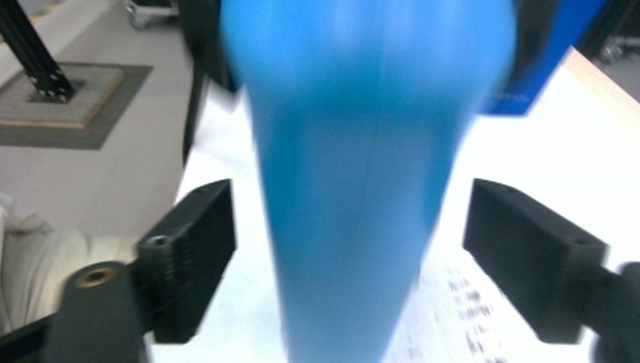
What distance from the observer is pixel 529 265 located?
0.247 ft

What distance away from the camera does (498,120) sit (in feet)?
1.287

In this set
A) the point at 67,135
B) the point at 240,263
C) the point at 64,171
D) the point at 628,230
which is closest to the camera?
the point at 240,263

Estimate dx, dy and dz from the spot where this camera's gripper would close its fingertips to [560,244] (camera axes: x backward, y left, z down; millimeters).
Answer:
(46, -40, 6)

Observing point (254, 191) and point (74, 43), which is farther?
point (74, 43)

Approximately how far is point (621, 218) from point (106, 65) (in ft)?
6.297

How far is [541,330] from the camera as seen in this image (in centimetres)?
7.1

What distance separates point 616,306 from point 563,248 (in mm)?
12

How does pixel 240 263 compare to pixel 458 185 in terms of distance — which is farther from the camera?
pixel 458 185

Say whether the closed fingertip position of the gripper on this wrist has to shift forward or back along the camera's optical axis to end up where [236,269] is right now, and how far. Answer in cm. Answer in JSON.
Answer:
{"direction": "forward", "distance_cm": 13.7}

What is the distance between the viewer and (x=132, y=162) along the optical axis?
117.9 centimetres

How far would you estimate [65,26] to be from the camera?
1.803m

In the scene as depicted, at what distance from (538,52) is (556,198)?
0.309 m

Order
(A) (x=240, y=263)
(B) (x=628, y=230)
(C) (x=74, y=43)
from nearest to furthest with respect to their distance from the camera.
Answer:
(A) (x=240, y=263), (B) (x=628, y=230), (C) (x=74, y=43)

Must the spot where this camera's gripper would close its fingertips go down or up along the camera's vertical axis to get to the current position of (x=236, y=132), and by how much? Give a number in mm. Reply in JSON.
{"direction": "up", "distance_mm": 59}

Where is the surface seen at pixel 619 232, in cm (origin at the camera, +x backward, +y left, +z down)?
(-29.2, -26.9, 4.6)

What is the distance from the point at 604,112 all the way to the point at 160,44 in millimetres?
1897

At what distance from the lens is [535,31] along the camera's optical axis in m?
0.064

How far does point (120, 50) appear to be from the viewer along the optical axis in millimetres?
1671

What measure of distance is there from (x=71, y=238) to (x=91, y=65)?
5.037 feet

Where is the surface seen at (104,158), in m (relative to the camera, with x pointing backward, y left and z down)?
(-1.186, 0.780, -0.084)

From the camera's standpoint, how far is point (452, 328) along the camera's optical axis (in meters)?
0.228

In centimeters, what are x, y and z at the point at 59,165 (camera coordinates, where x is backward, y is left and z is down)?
(-115.0, 91.8, -5.5)

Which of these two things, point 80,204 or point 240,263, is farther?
point 80,204

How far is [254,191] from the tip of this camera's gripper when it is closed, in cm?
20.2

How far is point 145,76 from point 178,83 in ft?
0.576

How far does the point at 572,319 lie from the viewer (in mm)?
68
